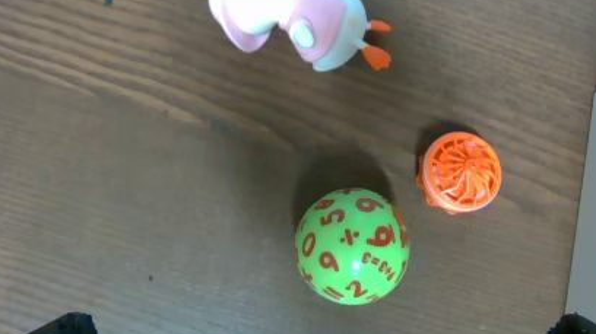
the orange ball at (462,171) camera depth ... 11.7 in.
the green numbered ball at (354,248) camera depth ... 9.6 in.
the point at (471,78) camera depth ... 13.5 in.
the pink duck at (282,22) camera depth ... 11.8 in.
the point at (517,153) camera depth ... 13.1 in.
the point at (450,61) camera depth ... 13.6 in.
